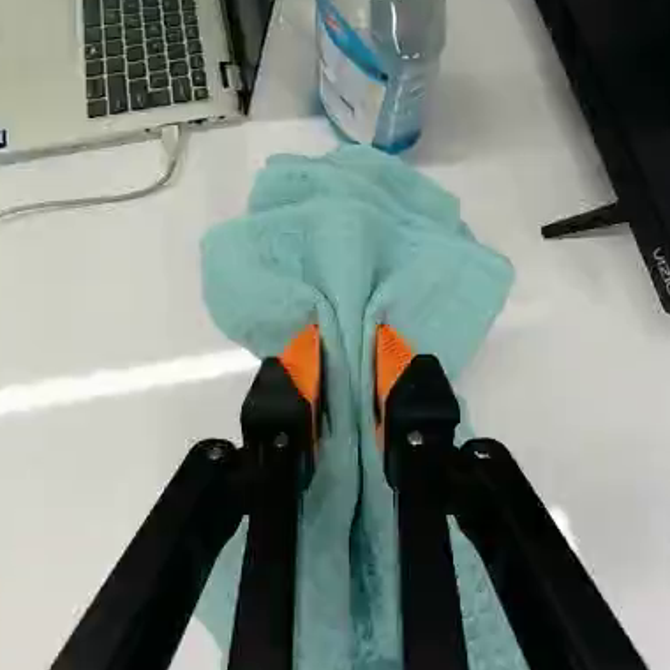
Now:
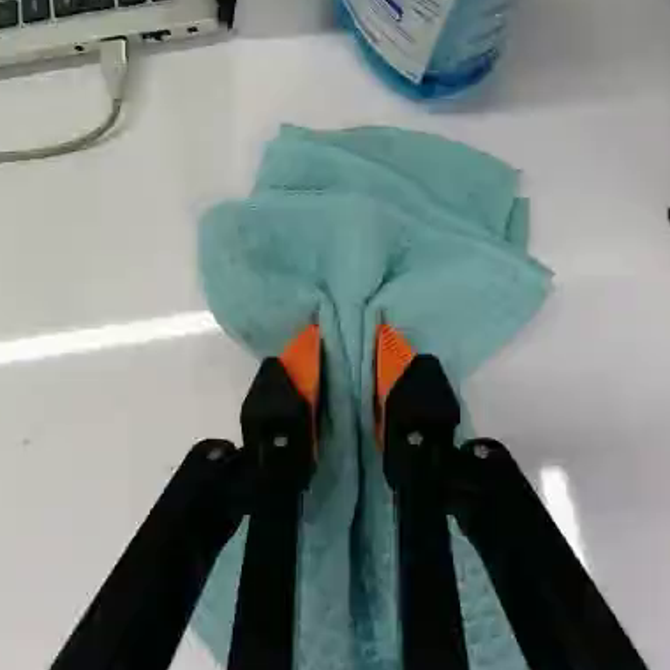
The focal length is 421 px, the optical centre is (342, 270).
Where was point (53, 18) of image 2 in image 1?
[130, 111]
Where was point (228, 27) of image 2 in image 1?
[245, 115]
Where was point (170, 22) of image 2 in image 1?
[207, 113]
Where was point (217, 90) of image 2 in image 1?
[238, 156]
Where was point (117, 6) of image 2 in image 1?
[172, 103]
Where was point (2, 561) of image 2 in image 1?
[90, 467]
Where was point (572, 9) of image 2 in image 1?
[476, 99]
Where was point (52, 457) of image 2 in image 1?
[126, 396]
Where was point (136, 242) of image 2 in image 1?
[184, 255]
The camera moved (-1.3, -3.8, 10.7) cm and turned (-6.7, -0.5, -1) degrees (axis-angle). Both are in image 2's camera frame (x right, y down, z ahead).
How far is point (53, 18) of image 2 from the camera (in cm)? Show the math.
Same point in image 1: (130, 111)
Lens distortion: small
With the camera's turn undone = (130, 111) rotated by (6.7, 0.5, 1) degrees = (127, 49)
Parallax in x = 127 - 53 = 74 px
Pixels from centre = 127 - 342 = -215 px
Depth = (focal length * move right - pixels from centre * move ahead) / parallax = (421 * (-1.3) - (-215) * 10.7) / 74 = (-547.3 - (-2300.5)) / 74 = 1753.2 / 74 = 23.7 cm
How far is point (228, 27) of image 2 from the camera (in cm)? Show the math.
Same point in image 1: (245, 115)
Lens distortion: small
With the camera's turn undone = (245, 115) rotated by (6.7, 0.5, 1) degrees = (247, 55)
Parallax in y = 55 - 27 = 28 px
Pixels from centre = 55 - 270 = -215 px
Depth = (focal length * move down - pixels from centre * move ahead) / parallax = (421 * (-3.8) - (-215) * 10.7) / 28 = (-1599.8 - (-2300.5)) / 28 = 700.7 / 28 = 25.0 cm
